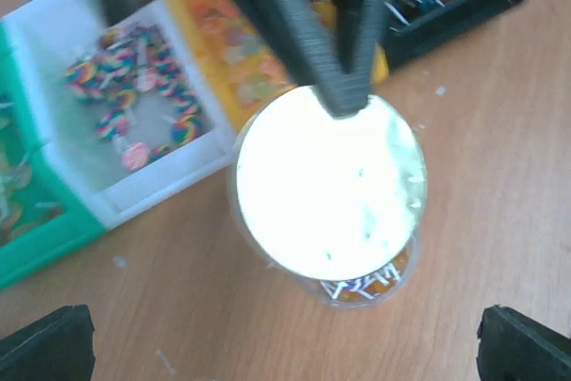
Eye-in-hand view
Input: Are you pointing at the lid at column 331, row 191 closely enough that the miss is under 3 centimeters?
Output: yes
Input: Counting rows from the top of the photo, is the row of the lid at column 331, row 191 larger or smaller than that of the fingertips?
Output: smaller
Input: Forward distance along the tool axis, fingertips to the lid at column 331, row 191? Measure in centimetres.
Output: 8.3
